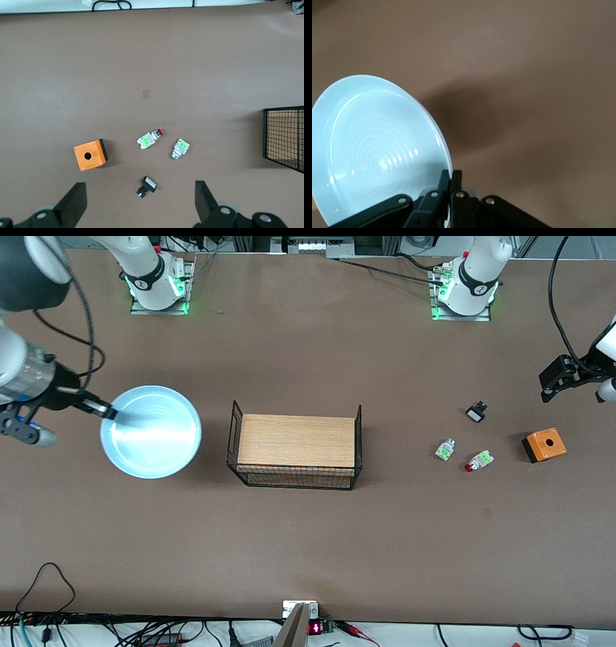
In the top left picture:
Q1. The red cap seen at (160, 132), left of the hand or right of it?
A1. right

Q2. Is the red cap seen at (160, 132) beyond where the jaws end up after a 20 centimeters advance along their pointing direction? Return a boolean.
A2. true

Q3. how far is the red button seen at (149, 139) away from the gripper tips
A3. around 41.9 centimeters

